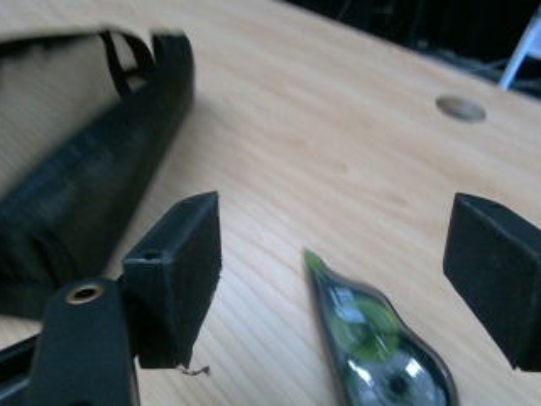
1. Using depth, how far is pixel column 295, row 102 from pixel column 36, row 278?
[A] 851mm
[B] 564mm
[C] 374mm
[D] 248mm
[D] 248mm
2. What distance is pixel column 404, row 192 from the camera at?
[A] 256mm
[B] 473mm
[A] 256mm
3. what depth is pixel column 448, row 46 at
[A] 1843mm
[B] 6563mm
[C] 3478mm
[A] 1843mm
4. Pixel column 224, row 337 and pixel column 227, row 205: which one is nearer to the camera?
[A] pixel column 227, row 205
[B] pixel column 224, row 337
[B] pixel column 224, row 337
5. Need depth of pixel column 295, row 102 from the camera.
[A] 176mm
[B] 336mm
[B] 336mm
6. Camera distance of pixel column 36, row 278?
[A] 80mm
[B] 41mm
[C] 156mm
[C] 156mm
